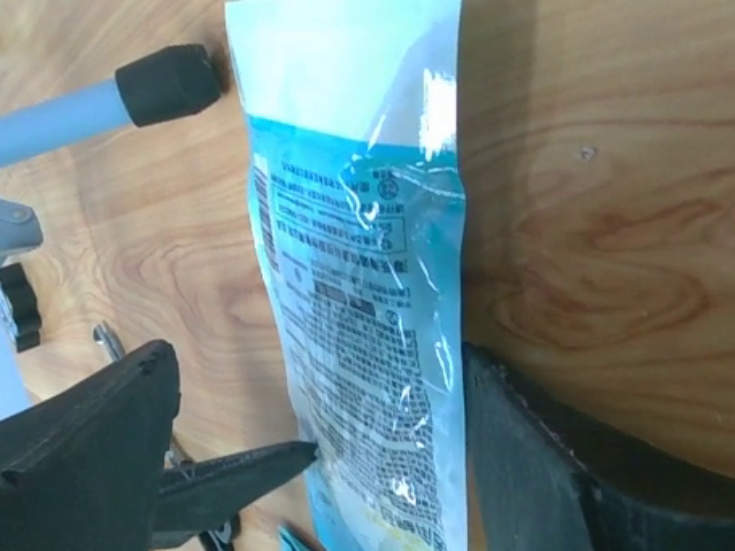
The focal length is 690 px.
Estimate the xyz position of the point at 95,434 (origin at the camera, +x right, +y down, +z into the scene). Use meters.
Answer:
(-0.039, 0.023, 0.097)

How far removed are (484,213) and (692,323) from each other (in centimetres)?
4.4

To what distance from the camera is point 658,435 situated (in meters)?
0.12

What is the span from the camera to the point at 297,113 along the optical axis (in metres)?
0.15

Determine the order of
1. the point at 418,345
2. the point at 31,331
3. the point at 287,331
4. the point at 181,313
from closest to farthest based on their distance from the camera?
1. the point at 418,345
2. the point at 287,331
3. the point at 181,313
4. the point at 31,331

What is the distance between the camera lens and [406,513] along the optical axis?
0.17 meters

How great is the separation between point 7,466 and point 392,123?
0.09 m

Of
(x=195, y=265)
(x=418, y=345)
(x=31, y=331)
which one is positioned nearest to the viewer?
(x=418, y=345)

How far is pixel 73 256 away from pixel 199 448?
0.14 metres

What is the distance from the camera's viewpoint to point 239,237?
22.1cm

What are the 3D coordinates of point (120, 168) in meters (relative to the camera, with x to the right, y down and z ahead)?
(-0.105, -0.045, 0.289)

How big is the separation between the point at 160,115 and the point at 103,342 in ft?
0.73

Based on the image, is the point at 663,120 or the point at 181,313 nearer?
the point at 663,120

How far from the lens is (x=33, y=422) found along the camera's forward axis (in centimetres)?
9.5

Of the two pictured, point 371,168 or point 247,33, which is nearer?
point 371,168

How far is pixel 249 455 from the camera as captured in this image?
21.3 centimetres

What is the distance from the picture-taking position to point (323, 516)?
0.22 metres

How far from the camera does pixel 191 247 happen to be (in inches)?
10.03

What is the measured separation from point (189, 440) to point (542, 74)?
26.6 centimetres

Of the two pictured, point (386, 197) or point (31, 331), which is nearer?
point (386, 197)

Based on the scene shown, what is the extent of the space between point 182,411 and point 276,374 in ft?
0.36

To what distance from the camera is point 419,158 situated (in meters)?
0.13

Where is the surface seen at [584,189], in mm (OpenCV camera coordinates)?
(37, -15, 118)
